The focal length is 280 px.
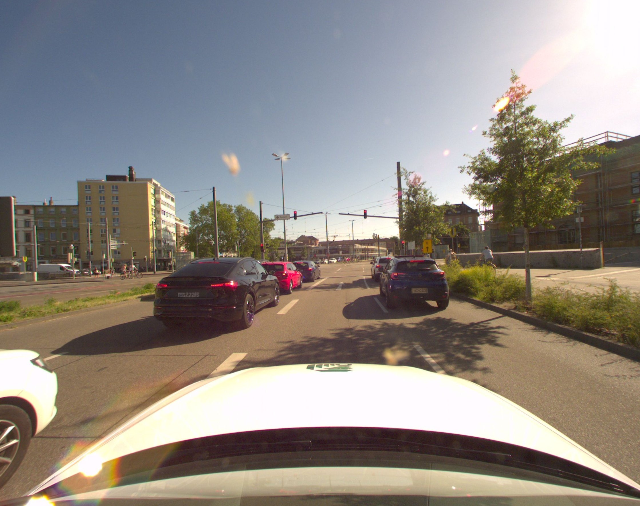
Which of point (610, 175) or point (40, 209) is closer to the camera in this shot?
point (610, 175)

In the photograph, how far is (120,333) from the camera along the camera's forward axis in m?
5.93

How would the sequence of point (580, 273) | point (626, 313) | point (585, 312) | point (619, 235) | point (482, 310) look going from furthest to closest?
point (619, 235) → point (580, 273) → point (482, 310) → point (585, 312) → point (626, 313)

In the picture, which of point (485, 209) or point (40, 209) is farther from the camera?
point (40, 209)

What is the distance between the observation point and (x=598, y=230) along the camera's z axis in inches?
1232

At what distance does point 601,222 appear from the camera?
31.2 metres

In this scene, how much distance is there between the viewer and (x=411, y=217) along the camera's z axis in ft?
58.6

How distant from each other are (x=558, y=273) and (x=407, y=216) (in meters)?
9.43

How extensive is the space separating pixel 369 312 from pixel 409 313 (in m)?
1.07

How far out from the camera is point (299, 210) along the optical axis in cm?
2756

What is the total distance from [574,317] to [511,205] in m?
3.44

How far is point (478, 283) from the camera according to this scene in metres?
10.1

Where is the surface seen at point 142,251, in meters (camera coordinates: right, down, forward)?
(-45.12, -0.33, 71.73)

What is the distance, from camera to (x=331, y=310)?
815cm

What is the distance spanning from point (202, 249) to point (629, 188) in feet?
271

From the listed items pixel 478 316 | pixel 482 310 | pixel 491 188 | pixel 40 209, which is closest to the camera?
pixel 478 316

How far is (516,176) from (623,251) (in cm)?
2822

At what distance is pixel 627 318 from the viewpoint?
14.7 ft

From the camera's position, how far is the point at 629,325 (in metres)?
4.58

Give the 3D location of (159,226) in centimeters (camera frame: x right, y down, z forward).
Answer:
(-4375, -707, 7687)

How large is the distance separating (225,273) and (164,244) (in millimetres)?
83743

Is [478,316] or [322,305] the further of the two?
[322,305]

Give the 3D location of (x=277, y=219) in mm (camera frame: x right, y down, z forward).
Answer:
(-4082, -3209, 27480)
